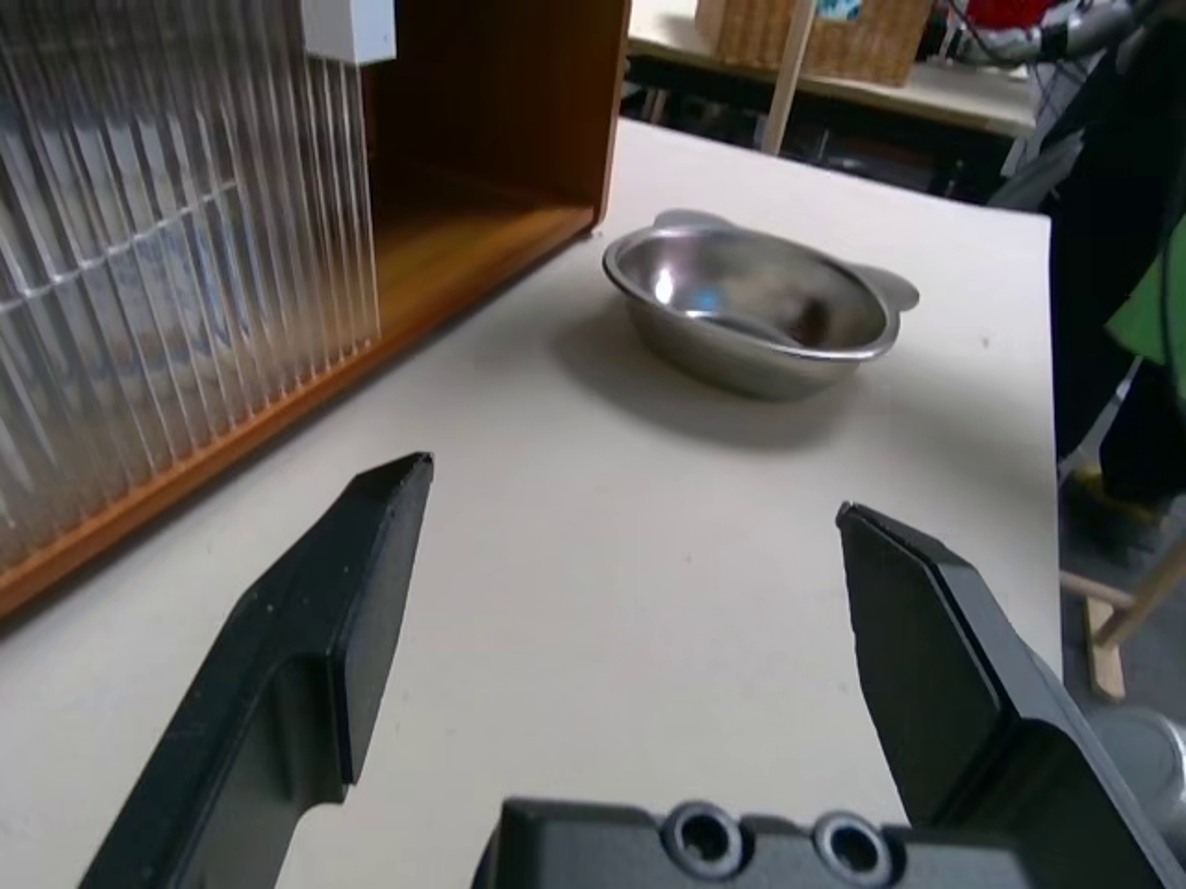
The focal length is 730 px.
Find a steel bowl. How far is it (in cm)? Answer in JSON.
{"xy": [764, 315], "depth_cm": 41.0}
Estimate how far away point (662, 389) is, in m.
0.353
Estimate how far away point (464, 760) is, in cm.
19.9
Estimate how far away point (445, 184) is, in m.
0.471
